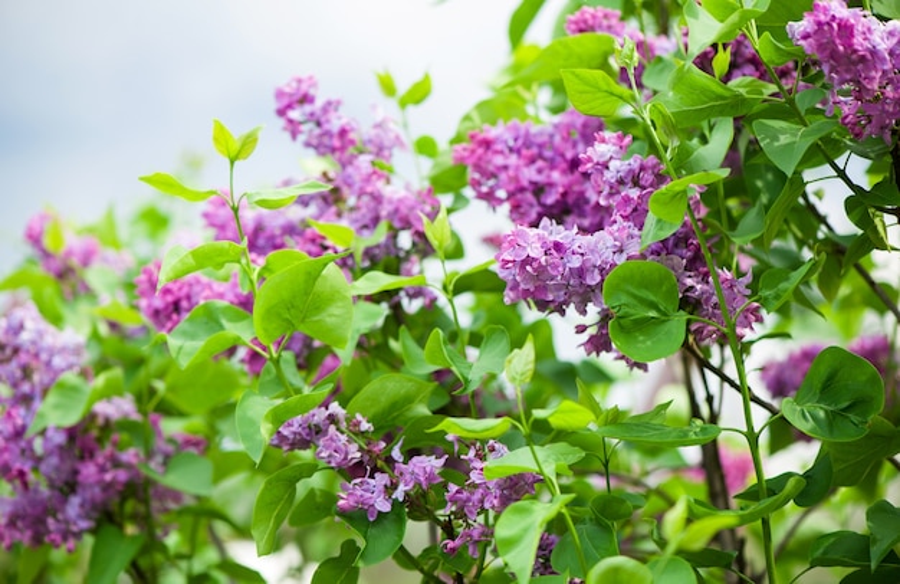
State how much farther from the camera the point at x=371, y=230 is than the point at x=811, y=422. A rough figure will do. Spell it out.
Twenty-nine centimetres
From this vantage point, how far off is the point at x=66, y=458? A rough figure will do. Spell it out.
One hundred twenty-nine centimetres
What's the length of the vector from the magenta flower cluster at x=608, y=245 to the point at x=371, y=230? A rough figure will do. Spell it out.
Thirty-one centimetres
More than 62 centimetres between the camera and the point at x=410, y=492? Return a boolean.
True
